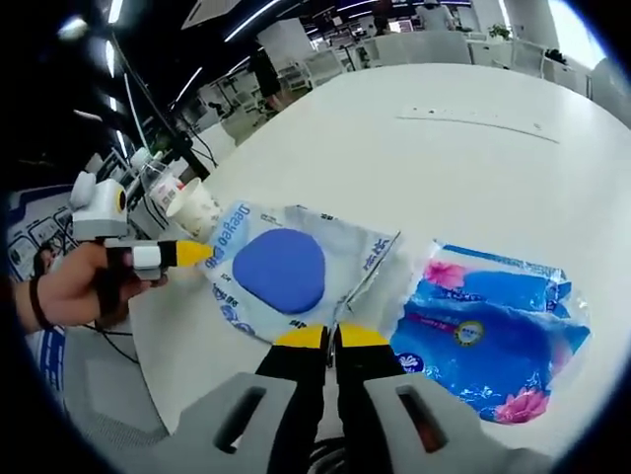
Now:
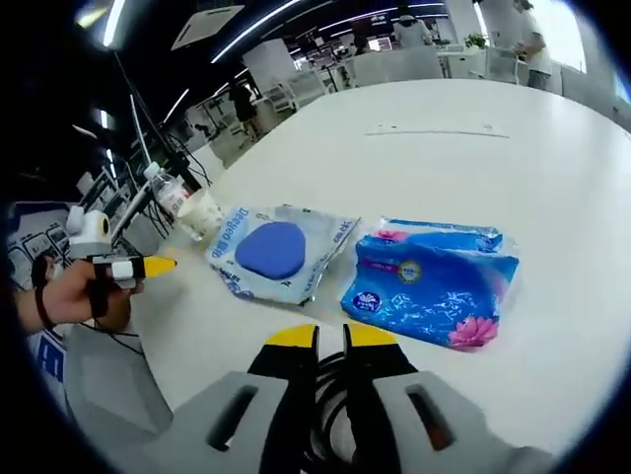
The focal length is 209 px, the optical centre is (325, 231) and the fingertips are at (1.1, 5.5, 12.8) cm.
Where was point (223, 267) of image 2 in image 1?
[217, 282]
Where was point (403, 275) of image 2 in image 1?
[460, 335]
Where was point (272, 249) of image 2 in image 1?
[280, 268]
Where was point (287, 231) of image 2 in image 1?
[300, 244]
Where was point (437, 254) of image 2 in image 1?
[509, 316]
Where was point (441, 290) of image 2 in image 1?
[501, 358]
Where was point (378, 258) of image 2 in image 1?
[431, 314]
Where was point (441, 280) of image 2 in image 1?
[503, 346]
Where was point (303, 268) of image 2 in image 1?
[321, 303]
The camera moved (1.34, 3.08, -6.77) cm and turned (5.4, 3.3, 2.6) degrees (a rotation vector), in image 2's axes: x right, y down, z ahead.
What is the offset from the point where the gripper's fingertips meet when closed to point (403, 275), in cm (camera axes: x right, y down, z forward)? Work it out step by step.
Same point in image 1: (460, 335)
Lens distortion: too large to triangulate
Depth ≈ 15.8 cm
Right of the camera ≈ 6.4 cm
Down from the camera ≈ 3.5 cm
Offset = (right, down, depth) - fingertips = (6.4, 3.5, 15.8) - (1.1, 5.5, 12.8) = (5.3, -2.0, 3.0) cm
Is that point where the fingertips would close? no
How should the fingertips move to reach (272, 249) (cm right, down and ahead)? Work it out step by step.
Same point in image 1: (280, 268)
Lens distortion: small
Without the rotation = (280, 268) rotated by (-5.4, -3.3, -2.6) degrees = (268, 292)
Shift in y = 292 - 249 = 43 px
Pixels from centre = 292 - 231 = 61 px
Depth = (focal length · move down - pixels from centre · move ahead) / shift = (209 · 3.08 - 61 · (-6.77)) / 43 = (643.72 - (-412.97)) / 43 = 1056.69 / 43 = 24.6 cm
Right of the camera ≈ -6.4 cm
Down from the camera ≈ 2.2 cm
Offset = (right, down, depth) - fingertips = (-6.4, 2.2, 24.6) - (1.1, 5.5, 12.8) = (-7.5, -3.3, 11.8) cm
Is that point where the fingertips would close? no
